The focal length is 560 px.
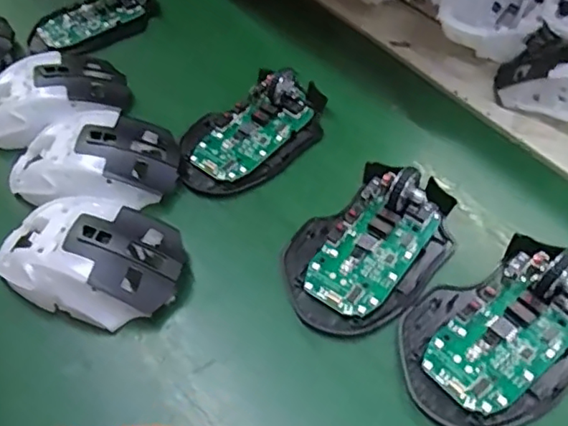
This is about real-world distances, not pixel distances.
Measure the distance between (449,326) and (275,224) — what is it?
0.111 metres

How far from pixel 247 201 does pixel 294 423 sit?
13.9cm

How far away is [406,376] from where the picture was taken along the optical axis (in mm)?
280

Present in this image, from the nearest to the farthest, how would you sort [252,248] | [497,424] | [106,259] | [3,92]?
1. [497,424]
2. [106,259]
3. [252,248]
4. [3,92]

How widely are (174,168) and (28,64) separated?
0.137 metres

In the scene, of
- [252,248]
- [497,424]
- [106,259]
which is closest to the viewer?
[497,424]

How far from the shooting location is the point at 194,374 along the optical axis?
0.284 meters

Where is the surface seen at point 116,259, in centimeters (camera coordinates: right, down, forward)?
(-9.0, 2.5, 29.5)

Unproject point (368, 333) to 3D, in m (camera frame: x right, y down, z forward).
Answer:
(0.043, 0.062, 0.295)

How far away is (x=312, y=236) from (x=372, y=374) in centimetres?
8.8

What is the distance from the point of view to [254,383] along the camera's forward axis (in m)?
0.280

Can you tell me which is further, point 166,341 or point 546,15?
point 546,15

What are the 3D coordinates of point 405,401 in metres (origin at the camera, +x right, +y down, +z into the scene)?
(0.057, 0.090, 0.273)

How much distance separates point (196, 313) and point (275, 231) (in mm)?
68

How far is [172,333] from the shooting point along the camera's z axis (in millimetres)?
299

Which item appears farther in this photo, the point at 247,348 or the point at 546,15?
the point at 546,15

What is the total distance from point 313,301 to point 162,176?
0.126 m

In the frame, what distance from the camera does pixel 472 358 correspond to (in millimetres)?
280

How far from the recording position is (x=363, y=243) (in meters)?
0.322

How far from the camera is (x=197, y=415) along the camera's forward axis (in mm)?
275

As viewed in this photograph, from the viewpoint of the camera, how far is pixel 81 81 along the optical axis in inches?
15.07

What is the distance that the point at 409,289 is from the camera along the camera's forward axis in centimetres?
31.0
